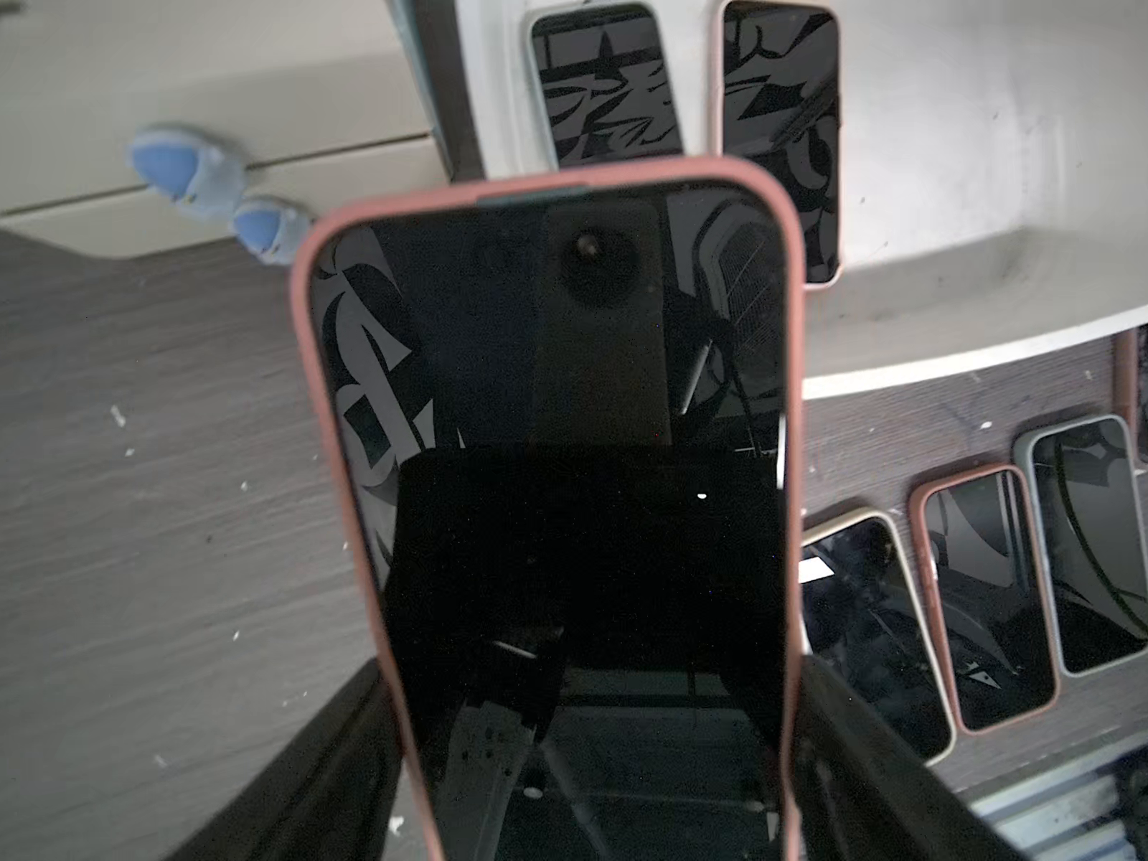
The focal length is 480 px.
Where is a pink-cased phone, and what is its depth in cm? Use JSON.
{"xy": [937, 486], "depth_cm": 29.0}
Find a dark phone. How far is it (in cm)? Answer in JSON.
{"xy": [597, 46], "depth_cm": 24.5}
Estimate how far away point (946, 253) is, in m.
0.29
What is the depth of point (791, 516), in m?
0.09
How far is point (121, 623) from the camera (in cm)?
24.3
